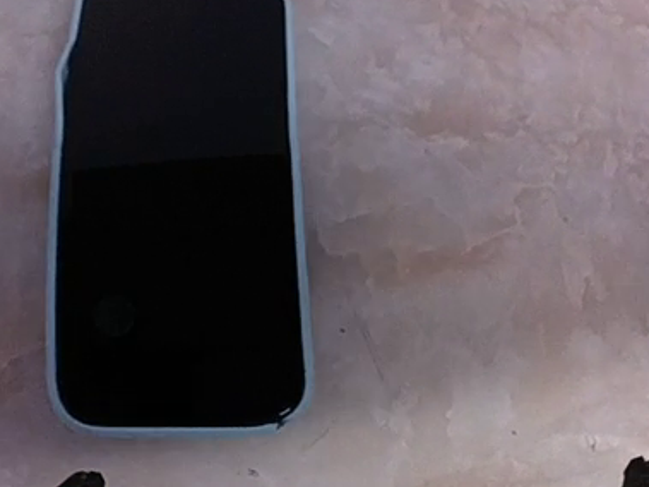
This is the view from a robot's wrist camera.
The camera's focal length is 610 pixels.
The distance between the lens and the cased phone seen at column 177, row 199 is 174 mm.
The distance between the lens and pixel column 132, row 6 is 184 mm.
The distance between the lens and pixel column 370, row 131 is 210 mm.
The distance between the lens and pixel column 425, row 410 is 190 mm.
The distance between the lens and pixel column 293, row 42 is 210 mm.
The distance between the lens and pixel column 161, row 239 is 170 mm.
